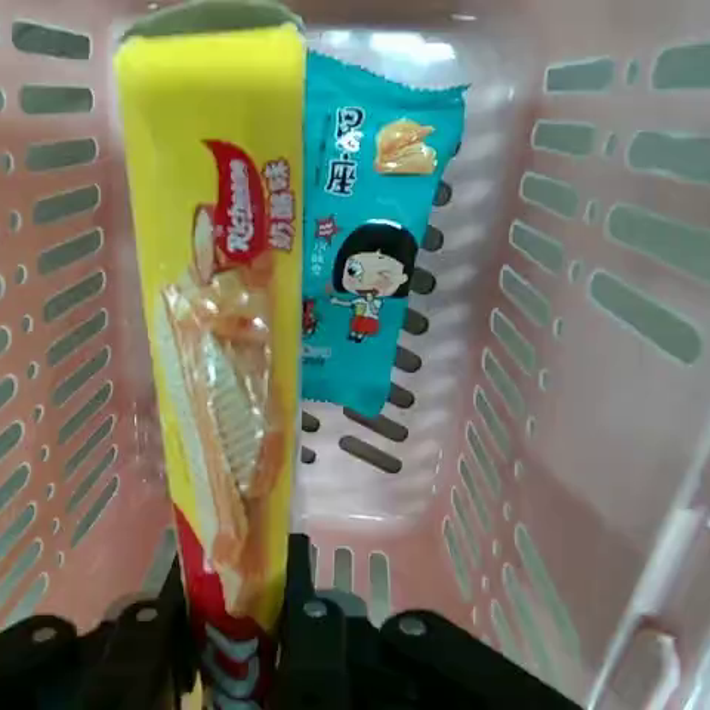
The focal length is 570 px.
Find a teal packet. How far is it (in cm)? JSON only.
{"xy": [382, 136], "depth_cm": 18.6}
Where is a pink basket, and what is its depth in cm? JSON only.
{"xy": [546, 488], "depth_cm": 16.7}
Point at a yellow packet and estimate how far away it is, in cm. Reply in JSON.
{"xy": [210, 99], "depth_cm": 7.4}
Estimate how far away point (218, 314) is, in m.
0.090
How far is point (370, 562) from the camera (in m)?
0.270
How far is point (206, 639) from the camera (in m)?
0.107
